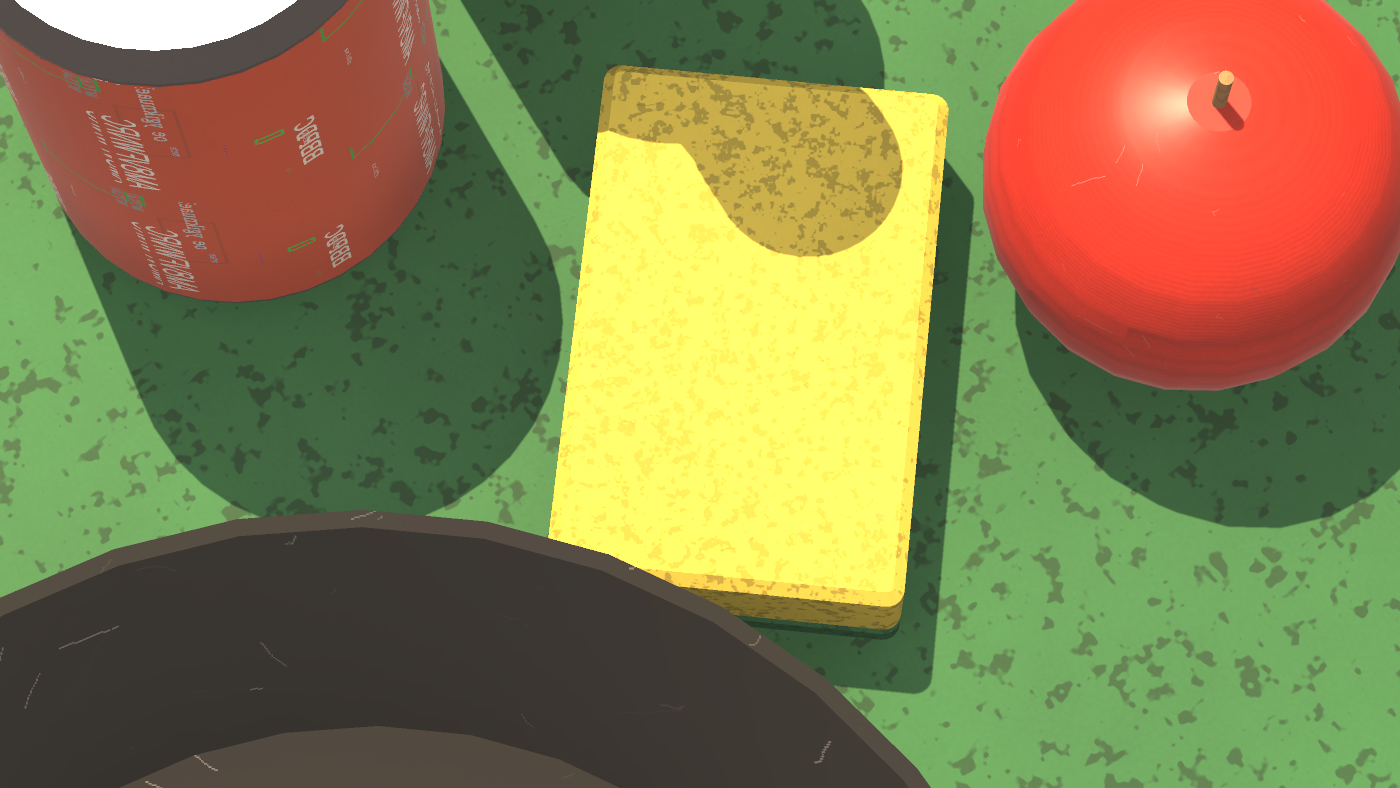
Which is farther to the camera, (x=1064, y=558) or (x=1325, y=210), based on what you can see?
(x=1064, y=558)

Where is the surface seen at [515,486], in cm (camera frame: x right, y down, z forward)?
(-3.3, 1.6, 71.0)

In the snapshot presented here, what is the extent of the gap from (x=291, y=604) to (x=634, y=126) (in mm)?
106

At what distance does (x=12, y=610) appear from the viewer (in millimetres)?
657

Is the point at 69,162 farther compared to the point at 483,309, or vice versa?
the point at 483,309

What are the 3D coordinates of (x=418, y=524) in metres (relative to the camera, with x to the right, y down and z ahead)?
(-0.047, 0.022, 0.661)

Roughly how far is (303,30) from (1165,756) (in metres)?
0.200

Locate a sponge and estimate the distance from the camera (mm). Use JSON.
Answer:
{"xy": [754, 342], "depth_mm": 691}

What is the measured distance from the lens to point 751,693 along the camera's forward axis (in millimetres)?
660

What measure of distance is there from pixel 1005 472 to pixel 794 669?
7.6cm

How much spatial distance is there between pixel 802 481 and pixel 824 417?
0.48 inches

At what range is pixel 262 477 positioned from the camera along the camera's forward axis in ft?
2.333

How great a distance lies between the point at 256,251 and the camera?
69.3 centimetres

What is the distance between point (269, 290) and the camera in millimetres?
712

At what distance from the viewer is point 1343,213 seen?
662 millimetres

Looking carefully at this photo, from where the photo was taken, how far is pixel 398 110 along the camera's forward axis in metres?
0.681

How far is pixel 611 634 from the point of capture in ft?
2.187
